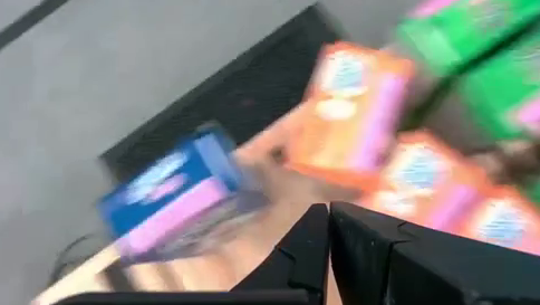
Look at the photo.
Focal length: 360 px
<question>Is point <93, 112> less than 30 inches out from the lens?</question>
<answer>no</answer>
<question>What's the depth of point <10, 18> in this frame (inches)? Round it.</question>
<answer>About 65 inches from the camera.</answer>
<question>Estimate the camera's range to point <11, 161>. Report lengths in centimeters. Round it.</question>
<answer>About 154 centimeters.</answer>
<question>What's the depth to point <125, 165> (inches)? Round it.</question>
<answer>The depth is 32 inches.</answer>
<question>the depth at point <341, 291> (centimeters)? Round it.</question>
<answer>About 9 centimeters from the camera.</answer>
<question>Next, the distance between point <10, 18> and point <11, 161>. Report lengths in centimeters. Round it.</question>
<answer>I get 64 centimeters.</answer>
